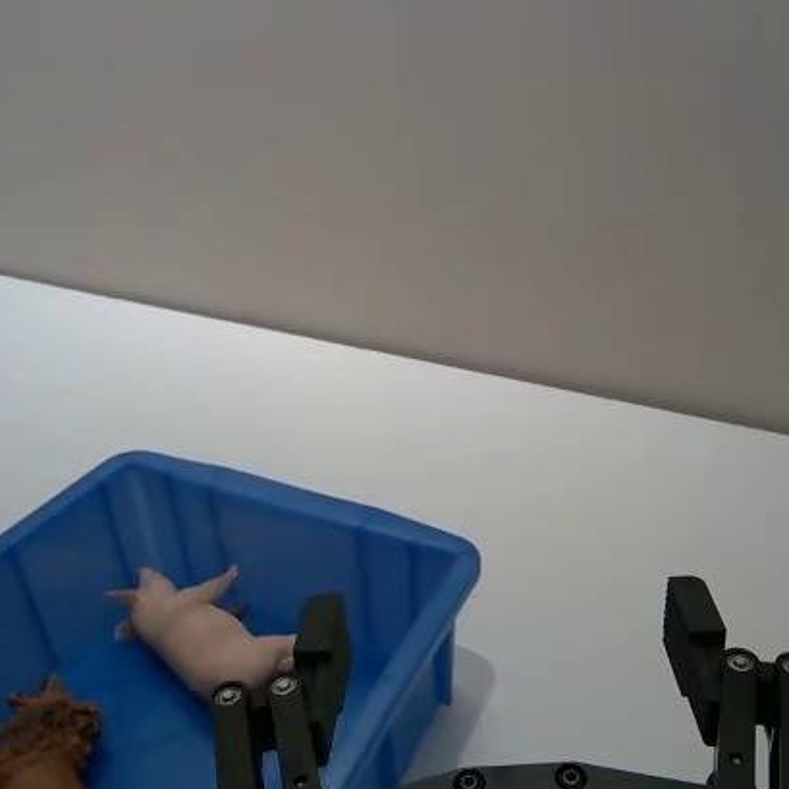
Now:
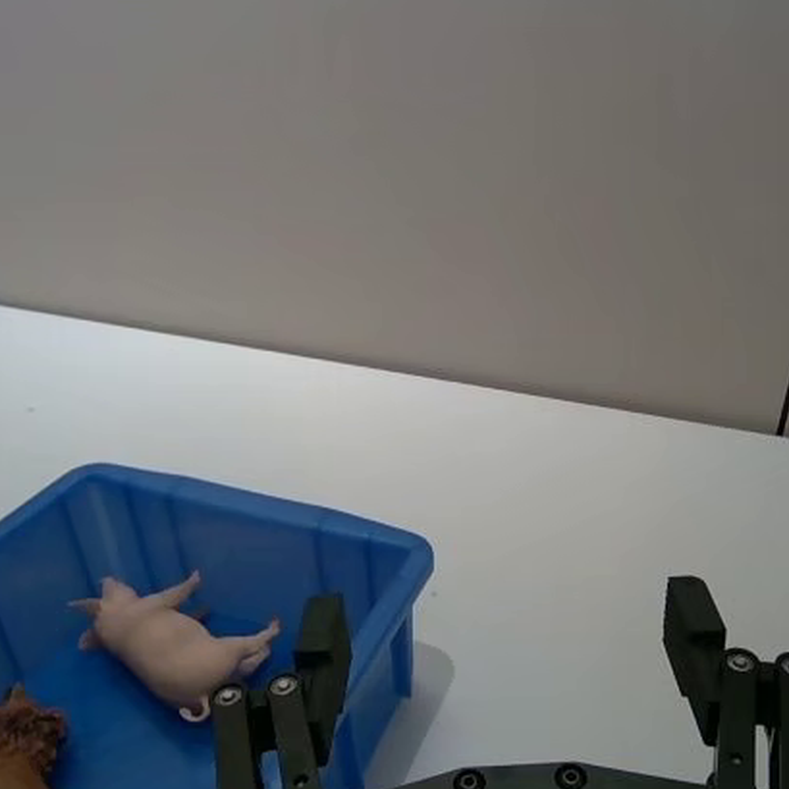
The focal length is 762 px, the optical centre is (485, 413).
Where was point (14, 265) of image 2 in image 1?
[57, 246]
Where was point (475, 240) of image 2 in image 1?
[523, 232]
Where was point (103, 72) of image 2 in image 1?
[151, 52]
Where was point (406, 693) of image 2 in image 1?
[446, 700]
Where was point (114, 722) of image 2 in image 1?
[149, 717]
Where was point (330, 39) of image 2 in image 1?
[383, 22]
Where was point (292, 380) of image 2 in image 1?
[331, 371]
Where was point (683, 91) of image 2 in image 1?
[749, 82]
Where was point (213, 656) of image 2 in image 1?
[251, 655]
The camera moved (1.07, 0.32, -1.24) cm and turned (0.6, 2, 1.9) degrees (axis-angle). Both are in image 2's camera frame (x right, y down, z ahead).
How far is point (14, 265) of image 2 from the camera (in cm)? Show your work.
In image 1: (57, 246)
Lens distortion: small
Without the rotation = (57, 246) rotated by (-0.6, -2, -1.9) degrees = (17, 266)
Shift in x = 17 − 14 = 3 px, too small to triangulate
Estimated depth ≈ 64.6 cm
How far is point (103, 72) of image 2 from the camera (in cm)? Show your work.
In image 1: (151, 52)
Lens distortion: small
Without the rotation = (151, 52) rotated by (-0.6, -2, -1.9) degrees = (109, 68)
Shift in x = 109 − 103 = 6 px, too small to triangulate
Estimated depth ≈ 53.3 cm
